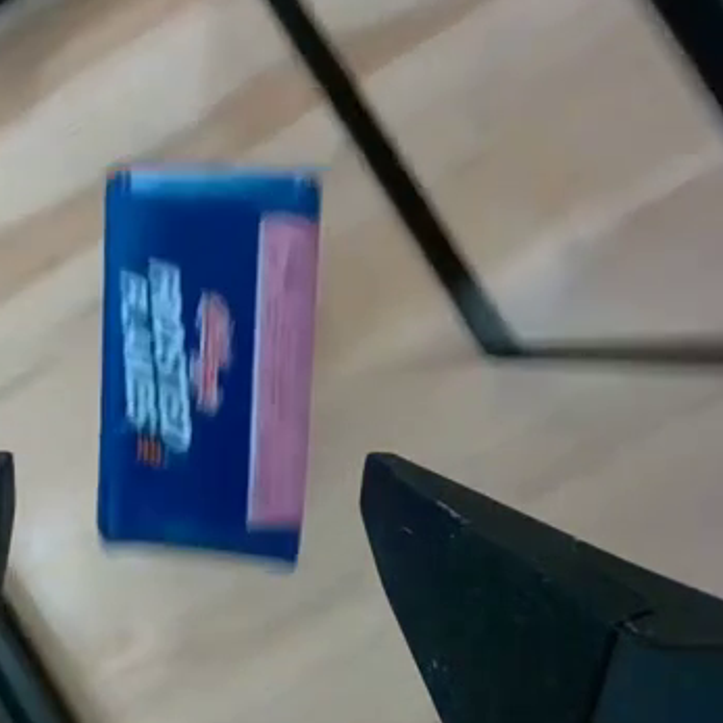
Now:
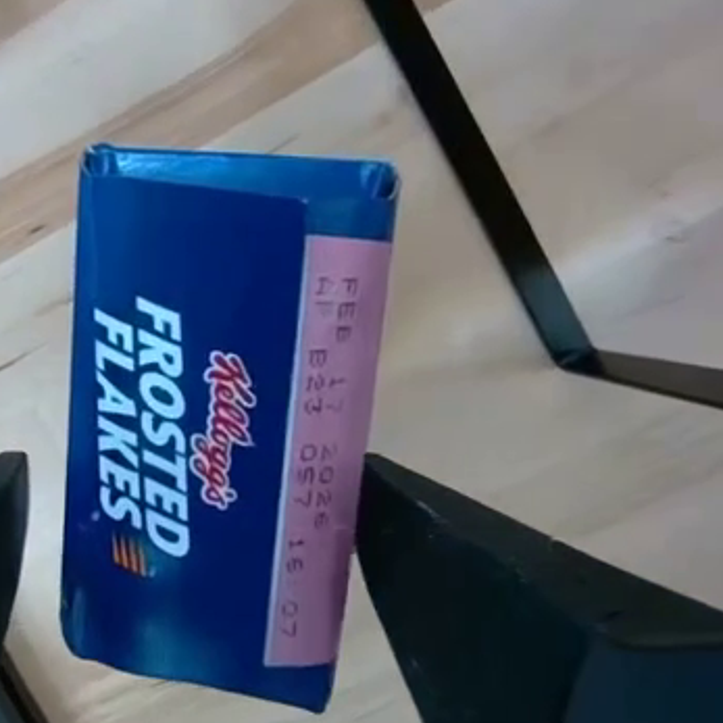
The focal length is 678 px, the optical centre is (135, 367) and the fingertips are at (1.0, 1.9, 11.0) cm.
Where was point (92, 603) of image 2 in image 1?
[123, 494]
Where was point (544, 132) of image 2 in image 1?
[465, 171]
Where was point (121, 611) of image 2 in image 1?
[144, 497]
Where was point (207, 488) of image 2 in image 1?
[201, 398]
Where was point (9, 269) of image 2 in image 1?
[28, 295]
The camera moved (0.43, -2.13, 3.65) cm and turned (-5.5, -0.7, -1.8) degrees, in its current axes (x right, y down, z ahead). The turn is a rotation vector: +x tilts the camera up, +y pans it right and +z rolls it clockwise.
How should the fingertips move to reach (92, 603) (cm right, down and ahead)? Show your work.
Match in image 1: (123, 494)
Lens distortion: small
Without the rotation = (123, 494) rotated by (5.5, 0.7, 1.8) degrees = (128, 427)
Parallax in y = 427 - 603 = -176 px
Pixels from centre = 427 - 367 = 60 px
Depth = (focal length * move down - pixels from centre * move ahead) / parallax = (678 * (-2.13) - 60 * 3.65) / (-176) = (-1444.14 - 219) / (-176) = -1663.14 / (-176) = 9.4 cm
Right of the camera = (x - centre x) * depth / focal length = (92 - 135) * 9.4 / 678 = -0.6 cm
Down from the camera = (y - centre y) * depth / focal length = (603 - 367) * 9.4 / 678 = 3.3 cm
Offset = (right, down, depth) - fingertips = (-0.6, 3.3, 9.4) - (1.0, 1.9, 11.0) = (-1.6, 1.4, -1.6) cm
Between the fingers? yes
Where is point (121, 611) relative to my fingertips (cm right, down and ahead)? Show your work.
Match in image 1: (144, 497)
Lens distortion: small
Without the rotation = (144, 497) rotated by (5.5, 0.7, 1.8) degrees = (149, 431)
Parallax in y = 431 - 611 = -180 px
Pixels from centre = 431 - 367 = 64 px
Depth = (focal length * move down - pixels from centre * move ahead) / parallax = (678 * (-2.13) - 64 * 3.65) / (-180) = (-1444.14 - 233.6) / (-180) = -1677.74 / (-180) = 9.3 cm
Right of the camera = (x - centre x) * depth / focal length = (121 - 135) * 9.3 / 678 = -0.2 cm
Down from the camera = (y - centre y) * depth / focal length = (611 - 367) * 9.3 / 678 = 3.3 cm
Offset = (right, down, depth) - fingertips = (-0.2, 3.3, 9.3) - (1.0, 1.9, 11.0) = (-1.2, 1.4, -1.7) cm
Between the fingers? yes
